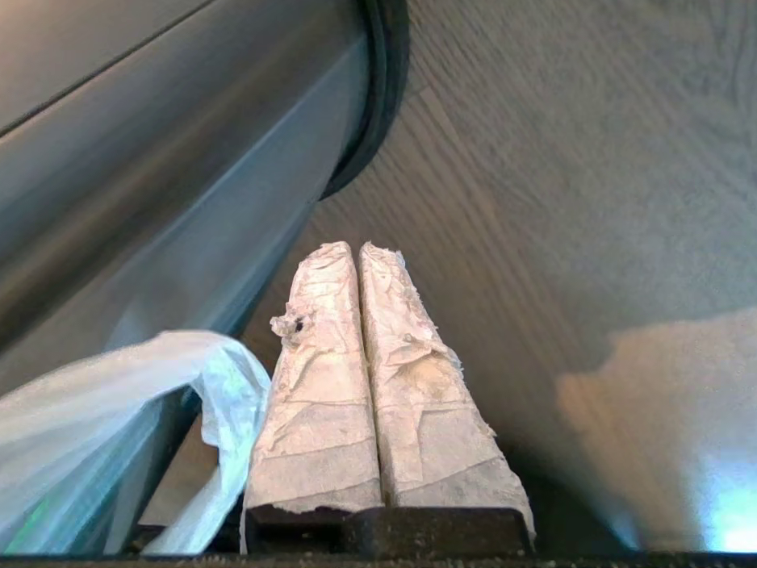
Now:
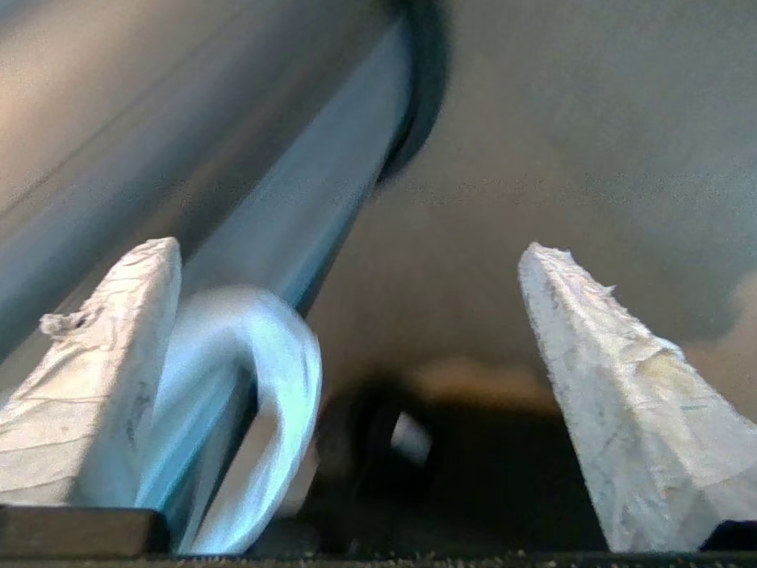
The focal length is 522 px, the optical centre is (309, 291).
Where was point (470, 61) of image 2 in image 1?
[420, 94]
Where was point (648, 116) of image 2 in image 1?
[573, 172]
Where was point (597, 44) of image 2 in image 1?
[538, 99]
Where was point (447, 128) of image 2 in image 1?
[389, 155]
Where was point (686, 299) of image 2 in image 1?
[581, 342]
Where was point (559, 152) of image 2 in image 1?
[491, 193]
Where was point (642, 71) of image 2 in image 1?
[574, 130]
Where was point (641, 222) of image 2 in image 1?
[554, 268]
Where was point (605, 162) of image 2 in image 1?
[530, 209]
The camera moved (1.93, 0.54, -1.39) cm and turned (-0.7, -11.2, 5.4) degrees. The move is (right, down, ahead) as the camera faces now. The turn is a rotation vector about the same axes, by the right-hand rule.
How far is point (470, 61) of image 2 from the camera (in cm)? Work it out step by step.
Same point in image 1: (420, 94)
Lens distortion: small
Corrected for the turn = (420, 94) rotated by (0.7, 11.2, -5.4) degrees = (512, 59)
Shift in x = 512 - 470 = 42 px
Pixels from centre = 512 - 309 = 203 px
Depth = (focal length * move right - pixels from centre * move ahead) / shift = (522 * 1.93 - 203 * (-1.39)) / 42 = (1007.46 - (-282.17)) / 42 = 1289.63 / 42 = 30.7 cm
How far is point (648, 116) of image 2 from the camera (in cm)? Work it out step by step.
Same point in image 1: (573, 172)
Lens distortion: small
Corrected for the turn = (573, 172) rotated by (0.7, 11.2, -5.4) degrees = (703, 116)
Shift in x = 703 - 648 = 55 px
Pixels from centre = 703 - 309 = 394 px
Depth = (focal length * move right - pixels from centre * move ahead) / shift = (522 * 1.93 - 394 * (-1.39)) / 55 = (1007.46 - (-547.66)) / 55 = 1555.12 / 55 = 28.3 cm
